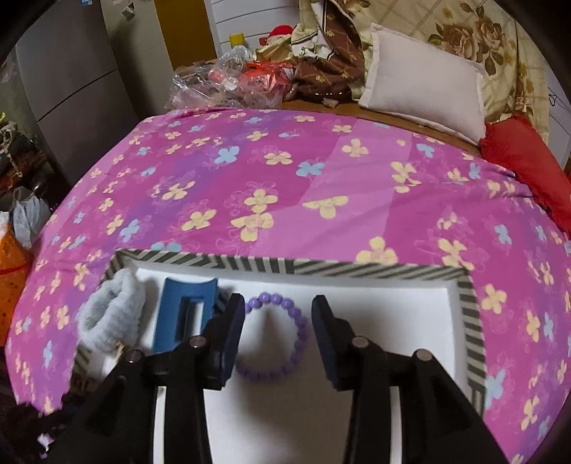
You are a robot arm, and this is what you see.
distance camera the floral bedspread @ (285, 186)
[A] 10.3 in [B] 34.1 in [C] 62.0 in [D] 18.8 in
A
How far is pixel (111, 167) from me, looking through this camera?
[A] 16.0 in [B] 69.8 in [C] 33.4 in
A
At what distance from the camera does pixel (272, 337) appear?
[A] 41.0 in [B] 21.7 in [C] 6.1 in [D] 11.5 in
C
